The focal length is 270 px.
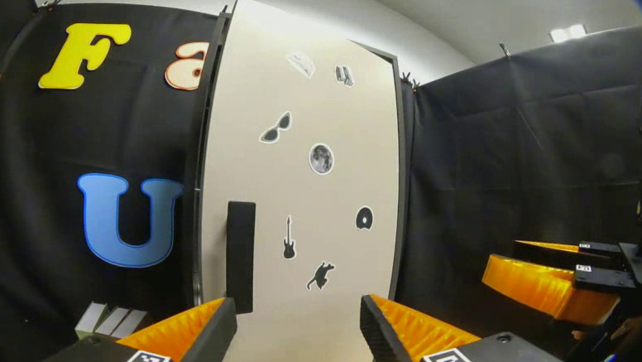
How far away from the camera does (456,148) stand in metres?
1.064

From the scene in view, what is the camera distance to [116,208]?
22.34 inches

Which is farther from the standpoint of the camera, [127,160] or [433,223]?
[433,223]

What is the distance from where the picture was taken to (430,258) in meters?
1.064

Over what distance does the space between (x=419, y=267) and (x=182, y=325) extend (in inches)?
44.90

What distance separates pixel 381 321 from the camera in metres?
0.112

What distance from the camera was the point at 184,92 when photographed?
2.326 feet

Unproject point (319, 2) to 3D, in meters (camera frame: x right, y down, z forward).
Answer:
(0.022, -1.085, 1.126)

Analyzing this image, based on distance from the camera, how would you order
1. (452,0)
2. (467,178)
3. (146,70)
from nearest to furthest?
1. (146,70)
2. (467,178)
3. (452,0)

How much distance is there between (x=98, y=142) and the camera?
21.30 inches

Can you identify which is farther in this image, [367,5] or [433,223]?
[367,5]

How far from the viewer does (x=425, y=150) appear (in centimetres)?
116.7

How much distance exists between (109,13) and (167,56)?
0.345 meters

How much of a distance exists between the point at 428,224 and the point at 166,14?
143.7 centimetres

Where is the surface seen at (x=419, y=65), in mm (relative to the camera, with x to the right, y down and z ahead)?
(665, -854, 1509)

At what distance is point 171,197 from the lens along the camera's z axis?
2.219 ft

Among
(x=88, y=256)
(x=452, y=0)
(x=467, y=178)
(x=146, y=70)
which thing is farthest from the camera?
(x=452, y=0)

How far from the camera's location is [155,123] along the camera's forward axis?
65.3cm

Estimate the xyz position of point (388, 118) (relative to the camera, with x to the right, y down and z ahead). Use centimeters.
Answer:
(12.6, -13.0, 46.5)

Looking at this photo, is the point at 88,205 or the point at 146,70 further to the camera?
the point at 146,70

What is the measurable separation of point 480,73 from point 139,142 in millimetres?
1401

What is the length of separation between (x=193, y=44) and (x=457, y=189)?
4.007ft

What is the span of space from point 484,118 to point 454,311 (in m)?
0.963
